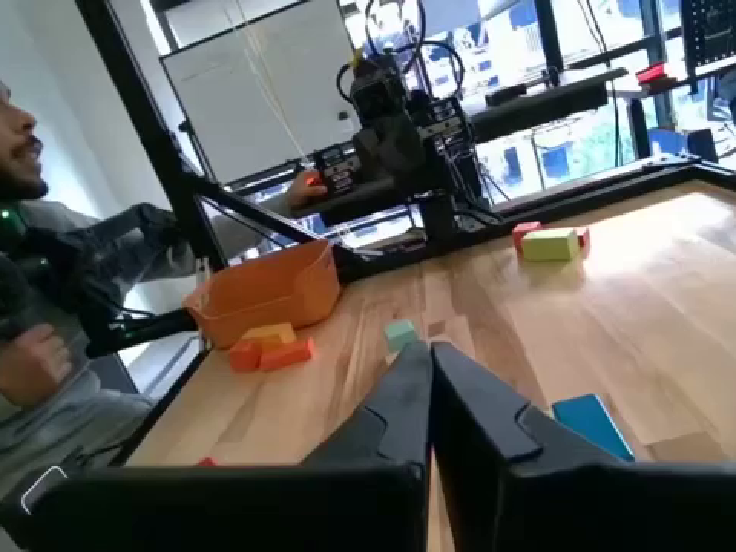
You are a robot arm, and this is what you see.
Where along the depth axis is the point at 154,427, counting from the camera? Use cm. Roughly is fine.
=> 55 cm
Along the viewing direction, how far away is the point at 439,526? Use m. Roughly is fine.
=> 0.30 m
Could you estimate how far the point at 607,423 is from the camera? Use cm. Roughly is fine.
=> 29 cm
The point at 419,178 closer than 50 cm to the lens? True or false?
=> false
